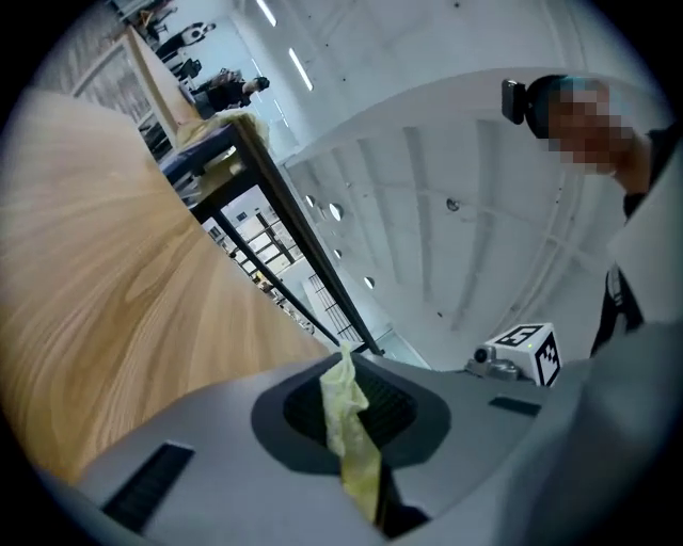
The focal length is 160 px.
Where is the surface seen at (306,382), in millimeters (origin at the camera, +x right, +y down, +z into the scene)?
(-17, 55, 71)

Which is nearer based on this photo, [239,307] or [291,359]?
[239,307]

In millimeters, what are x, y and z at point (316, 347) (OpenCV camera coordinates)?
(-109, 334, 684)

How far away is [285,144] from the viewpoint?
11.514 feet

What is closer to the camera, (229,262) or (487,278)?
(229,262)

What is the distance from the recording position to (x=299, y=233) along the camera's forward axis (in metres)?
0.576

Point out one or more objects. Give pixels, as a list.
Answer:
- yellow cloth (349, 421)

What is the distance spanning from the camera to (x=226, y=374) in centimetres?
18.5

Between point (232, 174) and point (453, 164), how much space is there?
299.1 centimetres

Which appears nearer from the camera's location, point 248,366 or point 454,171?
point 248,366

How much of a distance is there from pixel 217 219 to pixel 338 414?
23.57 inches

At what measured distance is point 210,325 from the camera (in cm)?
21.6

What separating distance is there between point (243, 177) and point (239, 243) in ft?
0.733

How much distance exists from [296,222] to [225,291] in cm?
33.8

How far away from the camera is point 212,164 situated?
16.81 inches

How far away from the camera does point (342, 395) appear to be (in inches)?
3.06

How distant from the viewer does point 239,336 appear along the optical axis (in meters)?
0.271

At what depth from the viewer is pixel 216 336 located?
0.702 feet
